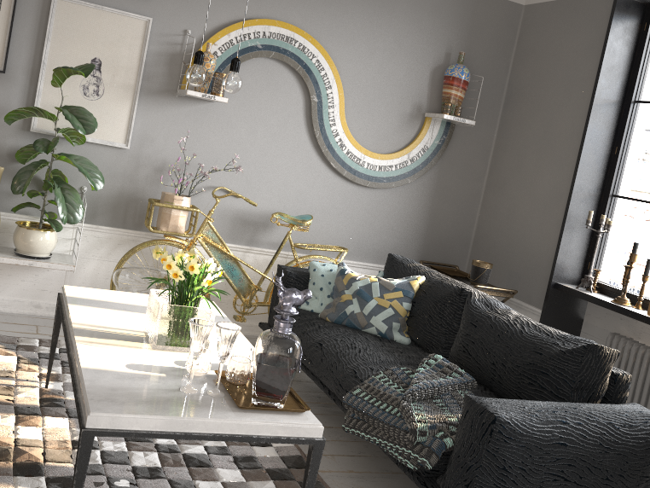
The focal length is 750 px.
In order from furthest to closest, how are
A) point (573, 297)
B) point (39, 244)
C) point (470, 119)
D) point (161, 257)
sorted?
point (470, 119), point (573, 297), point (39, 244), point (161, 257)

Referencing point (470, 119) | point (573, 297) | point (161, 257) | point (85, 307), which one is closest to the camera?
point (161, 257)

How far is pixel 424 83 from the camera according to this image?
17.3 ft

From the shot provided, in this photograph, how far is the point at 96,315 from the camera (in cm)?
301

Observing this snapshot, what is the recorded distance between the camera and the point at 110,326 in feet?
9.50

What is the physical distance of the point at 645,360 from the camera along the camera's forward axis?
4301 millimetres

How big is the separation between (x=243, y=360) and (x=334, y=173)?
8.93 feet

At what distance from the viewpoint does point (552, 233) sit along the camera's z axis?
16.0ft

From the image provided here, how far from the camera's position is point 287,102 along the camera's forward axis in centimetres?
491

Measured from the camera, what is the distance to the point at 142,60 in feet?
14.8

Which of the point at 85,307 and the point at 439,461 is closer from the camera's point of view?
the point at 439,461

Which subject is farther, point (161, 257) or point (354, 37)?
point (354, 37)

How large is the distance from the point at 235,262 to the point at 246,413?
8.31 ft

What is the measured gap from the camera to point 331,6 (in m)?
4.89

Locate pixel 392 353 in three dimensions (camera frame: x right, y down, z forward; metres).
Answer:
(0.33, 0.54, 3.75)

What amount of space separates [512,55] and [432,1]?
2.49 feet

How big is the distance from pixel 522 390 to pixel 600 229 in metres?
1.80

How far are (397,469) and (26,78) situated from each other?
2976mm

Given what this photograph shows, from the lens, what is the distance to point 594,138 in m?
4.67

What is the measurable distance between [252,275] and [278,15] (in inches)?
67.1

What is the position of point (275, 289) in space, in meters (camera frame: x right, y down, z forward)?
(-0.30, 0.27, 4.57)

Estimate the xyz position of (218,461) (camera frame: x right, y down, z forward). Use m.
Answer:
(-0.43, 0.88, 3.07)

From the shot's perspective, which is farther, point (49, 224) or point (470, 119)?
point (470, 119)
